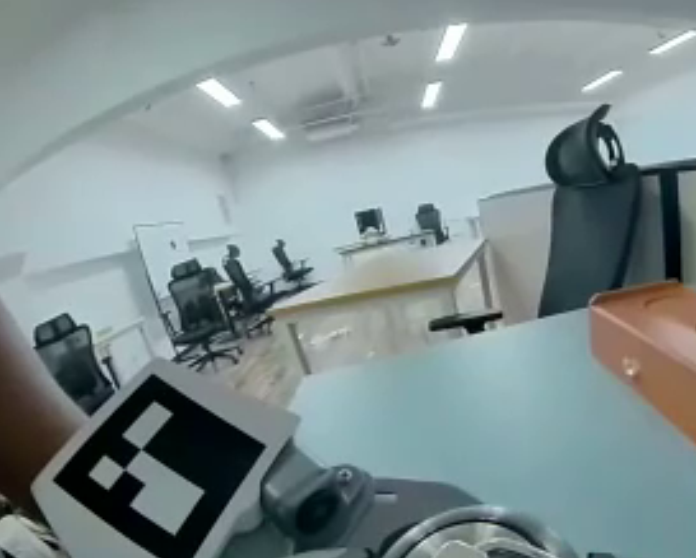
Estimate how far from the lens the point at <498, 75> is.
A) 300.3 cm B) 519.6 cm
B

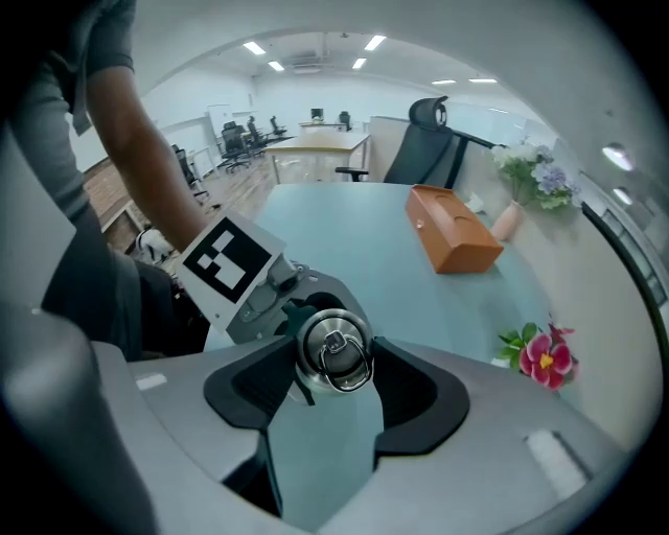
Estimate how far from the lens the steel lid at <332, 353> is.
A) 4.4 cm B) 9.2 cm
B

